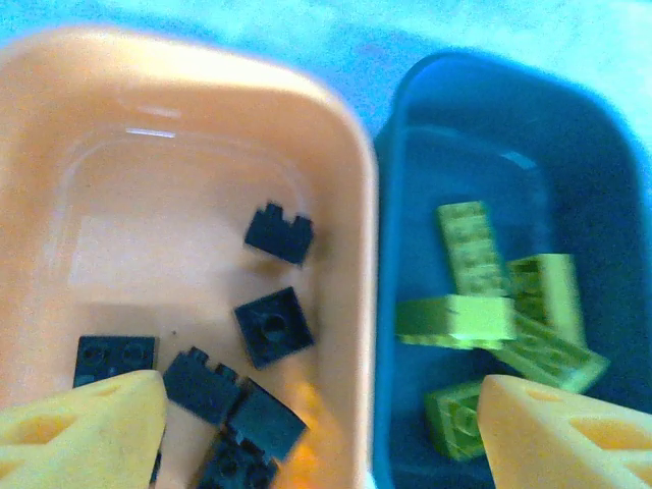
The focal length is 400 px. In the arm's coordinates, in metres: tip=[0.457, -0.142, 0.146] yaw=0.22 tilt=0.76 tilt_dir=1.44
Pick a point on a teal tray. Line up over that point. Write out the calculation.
Teal tray: at (612, 183)
Where the gripper would land: (251, 371)
Gap right in the picture ≈ 0.212 m
Gap up in the picture ≈ 0.110 m
Picture right, in the arm's axes = (cos(yaw), sin(yaw)) = (cos(0.22), sin(0.22)) = (0.976, 0.218)
Picture up, in the arm's axes = (-sin(yaw), cos(yaw)) = (-0.218, 0.976)
Move = gap right · picture right + gap up · picture up = 0.212 · (0.976, 0.218) + 0.110 · (-0.218, 0.976) = (0.183, 0.154) m
Goal = tip + move = (0.457, -0.142) + (0.183, 0.154) = (0.640, 0.012) m
Length of the move = √(0.183² + 0.154²) = 0.239 m
Lined up before the move (within 0.02 m)? 0.239 ≥ 0.02, so no
